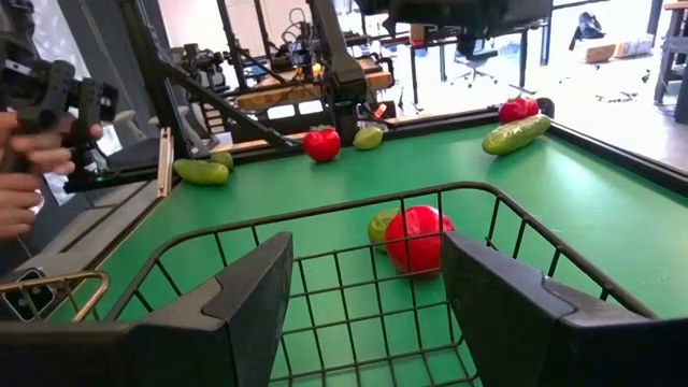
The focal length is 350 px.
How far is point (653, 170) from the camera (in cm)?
42.5
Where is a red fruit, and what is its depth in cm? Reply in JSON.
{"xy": [320, 140], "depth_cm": 65.2}
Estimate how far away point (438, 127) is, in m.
0.75
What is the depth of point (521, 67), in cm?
368.4
